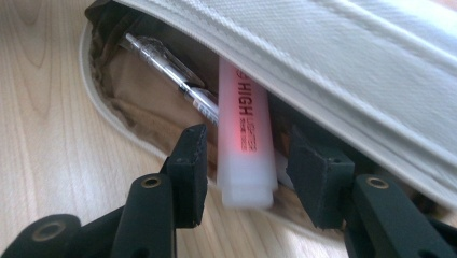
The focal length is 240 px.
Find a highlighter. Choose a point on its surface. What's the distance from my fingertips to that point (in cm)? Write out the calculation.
Where the fingertips would meet: pixel (246, 142), depth ~ 11.2 cm
Highlighter: pixel (246, 170), depth ~ 8.3 cm
Forward = object depth - fingertip depth = 8.3 - 11.2 = -2.9 cm
Right of the fingertips ~ -0.2 cm
Down from the fingertips ~ 0.8 cm
Total distance = sqrt(forward**2 + right**2 + down**2) = sqrt((-2.9)**2 + (-0.2)**2 + 0.8**2) = 3.0 cm
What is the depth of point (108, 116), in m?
0.14
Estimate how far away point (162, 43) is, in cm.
14.9
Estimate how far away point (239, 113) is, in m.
0.09
